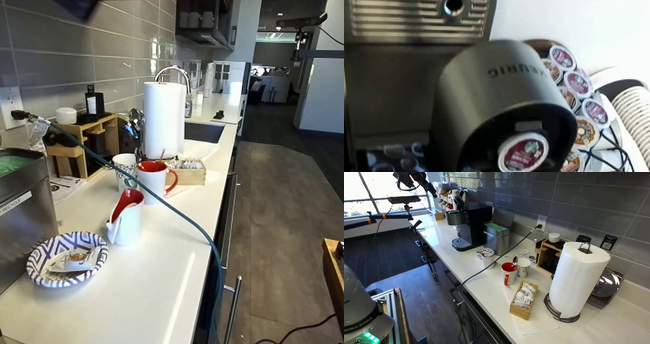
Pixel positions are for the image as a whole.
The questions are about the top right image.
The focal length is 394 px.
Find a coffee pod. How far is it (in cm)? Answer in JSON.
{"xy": [523, 153], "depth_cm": 36.4}
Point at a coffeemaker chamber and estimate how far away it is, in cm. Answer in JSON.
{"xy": [559, 138], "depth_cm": 39.1}
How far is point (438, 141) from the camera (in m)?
0.397
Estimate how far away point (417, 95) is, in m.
0.475
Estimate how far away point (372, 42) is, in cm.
51.5
